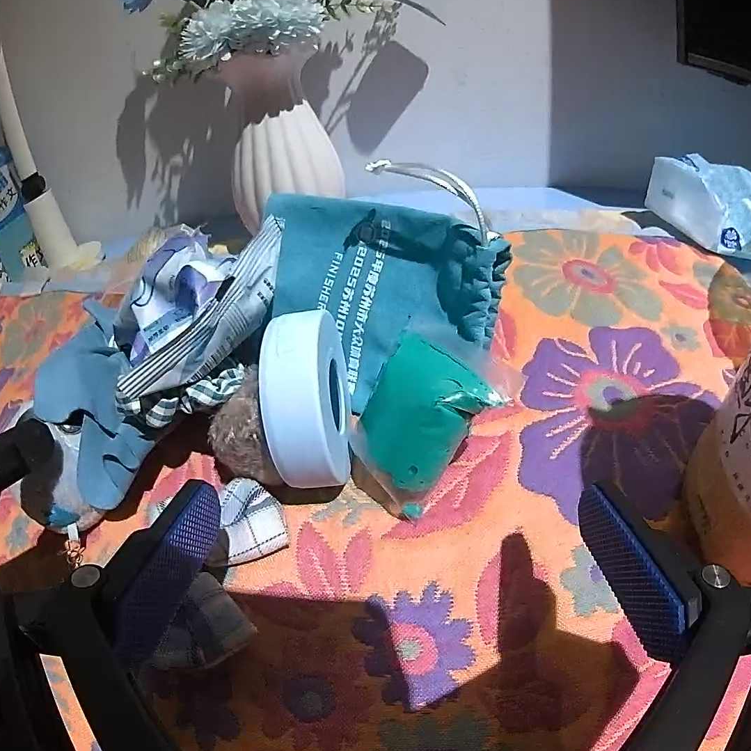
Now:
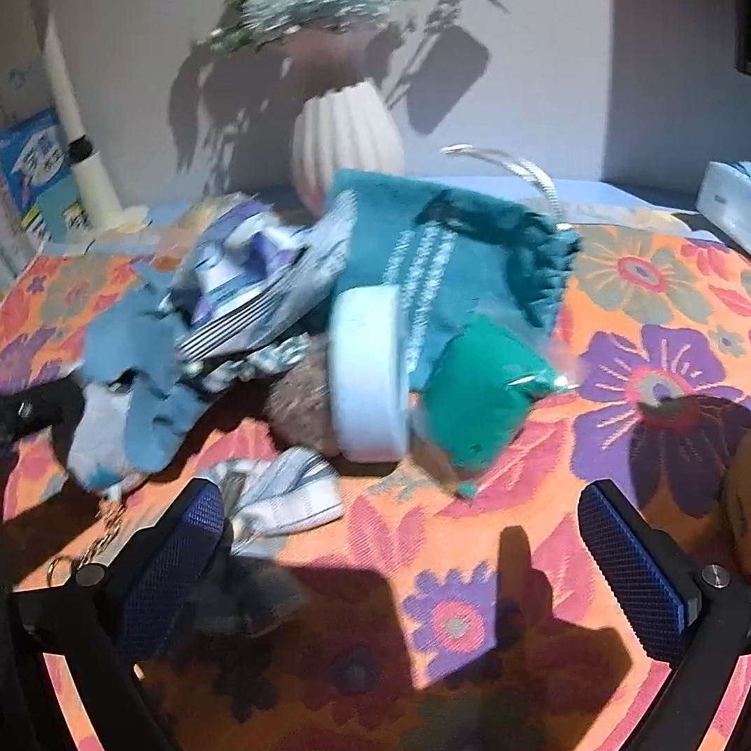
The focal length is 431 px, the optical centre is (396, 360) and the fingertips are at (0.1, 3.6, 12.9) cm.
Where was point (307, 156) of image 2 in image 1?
[248, 183]
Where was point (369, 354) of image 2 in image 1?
[298, 381]
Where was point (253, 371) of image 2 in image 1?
[192, 404]
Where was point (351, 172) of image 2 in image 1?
[283, 197]
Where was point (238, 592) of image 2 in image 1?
[191, 625]
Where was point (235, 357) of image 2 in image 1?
[172, 392]
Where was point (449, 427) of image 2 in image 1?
[386, 449]
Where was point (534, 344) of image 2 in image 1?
[467, 358]
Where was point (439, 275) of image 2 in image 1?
[371, 295]
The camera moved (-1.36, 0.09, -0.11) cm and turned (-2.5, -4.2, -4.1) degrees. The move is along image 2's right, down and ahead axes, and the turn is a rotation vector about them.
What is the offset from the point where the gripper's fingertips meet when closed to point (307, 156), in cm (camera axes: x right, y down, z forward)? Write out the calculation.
Match in image 1: (248, 183)
Lens distortion: too large to triangulate
Estimated depth ≈ 29.2 cm
Right of the camera ≈ -6.6 cm
Down from the camera ≈ -15.3 cm
From the fingertips = (right, down, depth) − fingertips = (-6.6, -15.3, 29.2) − (0.1, 3.6, 12.9) = (-6.7, -18.9, 16.3) cm
If I closed now, would that point be between the fingertips? no
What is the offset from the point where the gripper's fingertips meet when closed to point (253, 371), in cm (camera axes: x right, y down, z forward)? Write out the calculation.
Match in image 1: (192, 404)
Lens distortion: too large to triangulate
Estimated depth ≈ 15.9 cm
Right of the camera ≈ -5.5 cm
Down from the camera ≈ 0.4 cm
From the fingertips = (right, down, depth) − fingertips = (-5.5, 0.4, 15.9) − (0.1, 3.6, 12.9) = (-5.6, -3.2, 3.0) cm
If I closed now, would that point be between the fingertips? no
